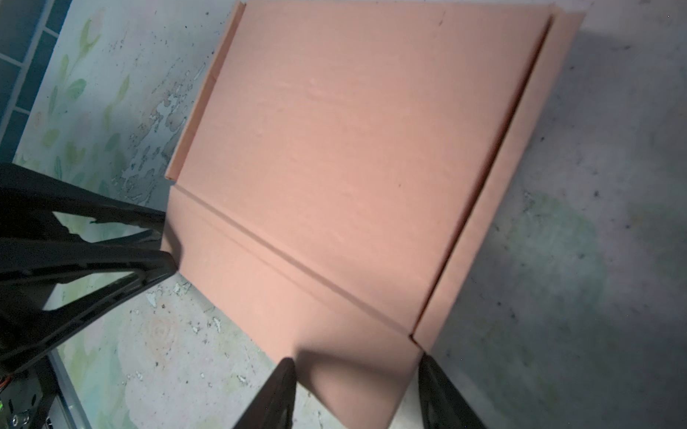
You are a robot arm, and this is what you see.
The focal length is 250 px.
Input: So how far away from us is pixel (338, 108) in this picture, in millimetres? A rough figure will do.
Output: 101 millimetres
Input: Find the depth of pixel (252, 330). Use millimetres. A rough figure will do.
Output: 109 millimetres
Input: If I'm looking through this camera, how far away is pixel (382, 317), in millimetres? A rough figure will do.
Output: 80 millimetres
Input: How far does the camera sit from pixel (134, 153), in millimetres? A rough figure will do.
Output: 249 millimetres
